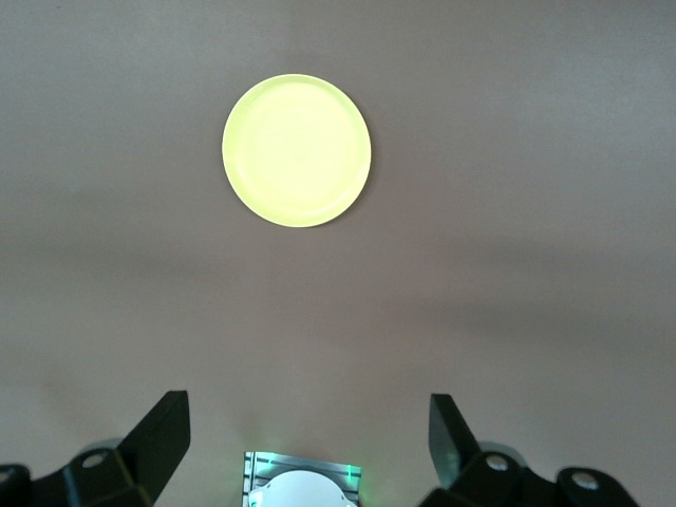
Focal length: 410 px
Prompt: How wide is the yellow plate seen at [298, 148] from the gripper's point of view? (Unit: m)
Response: 0.186 meters

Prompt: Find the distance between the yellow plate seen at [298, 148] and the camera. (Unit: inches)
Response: 20.3 inches

